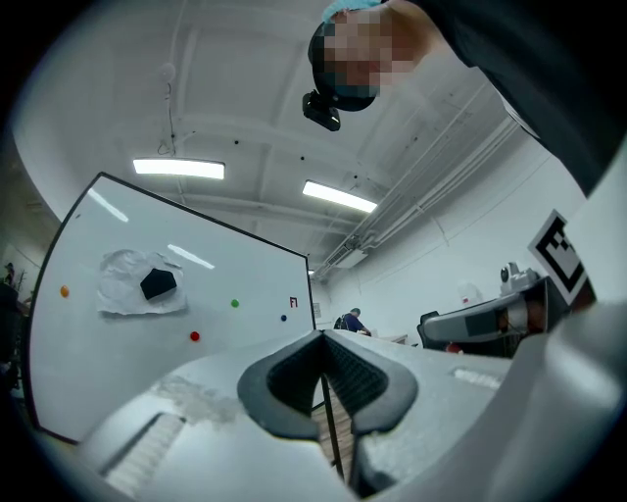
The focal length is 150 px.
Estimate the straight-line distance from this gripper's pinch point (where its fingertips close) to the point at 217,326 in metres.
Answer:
0.531

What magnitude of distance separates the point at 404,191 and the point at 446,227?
3.451 ft

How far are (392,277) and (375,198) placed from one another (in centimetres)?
186.0

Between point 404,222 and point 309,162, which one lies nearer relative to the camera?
point 309,162

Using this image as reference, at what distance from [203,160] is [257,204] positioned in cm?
142.6

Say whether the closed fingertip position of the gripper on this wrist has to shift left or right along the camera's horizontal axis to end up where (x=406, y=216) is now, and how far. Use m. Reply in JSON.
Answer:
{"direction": "right", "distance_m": 1.656}

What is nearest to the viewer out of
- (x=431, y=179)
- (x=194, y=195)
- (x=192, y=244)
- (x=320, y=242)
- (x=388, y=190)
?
(x=192, y=244)

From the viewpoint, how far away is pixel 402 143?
2127 millimetres

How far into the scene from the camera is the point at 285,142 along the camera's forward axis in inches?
76.08

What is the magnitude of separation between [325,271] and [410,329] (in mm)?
2825

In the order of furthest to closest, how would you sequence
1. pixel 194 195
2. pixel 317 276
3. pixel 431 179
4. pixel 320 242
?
pixel 317 276 → pixel 320 242 → pixel 431 179 → pixel 194 195

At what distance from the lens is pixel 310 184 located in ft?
5.822

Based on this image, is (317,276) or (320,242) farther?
(317,276)

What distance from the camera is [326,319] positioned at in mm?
4891

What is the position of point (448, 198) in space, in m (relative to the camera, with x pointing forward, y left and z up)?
(2.183, -2.515, 1.057)

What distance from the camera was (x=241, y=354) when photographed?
0.208ft

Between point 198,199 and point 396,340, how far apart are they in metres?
4.754

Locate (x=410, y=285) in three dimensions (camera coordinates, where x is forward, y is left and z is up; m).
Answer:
(2.751, -1.964, -0.673)

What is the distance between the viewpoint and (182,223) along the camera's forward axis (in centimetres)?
47.3

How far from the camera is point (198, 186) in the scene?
219.2cm

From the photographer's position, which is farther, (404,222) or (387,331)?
(387,331)

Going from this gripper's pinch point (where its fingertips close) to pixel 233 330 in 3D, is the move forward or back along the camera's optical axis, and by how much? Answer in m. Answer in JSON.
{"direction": "forward", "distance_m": 0.365}

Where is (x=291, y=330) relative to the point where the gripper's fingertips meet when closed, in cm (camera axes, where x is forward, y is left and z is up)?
(56.4, 13.3, -32.7)

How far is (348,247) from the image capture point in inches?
141.11

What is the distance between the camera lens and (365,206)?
2.194 metres

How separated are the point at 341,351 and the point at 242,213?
123.19 inches

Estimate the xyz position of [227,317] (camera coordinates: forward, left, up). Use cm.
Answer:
(48.4, 33.6, -24.0)
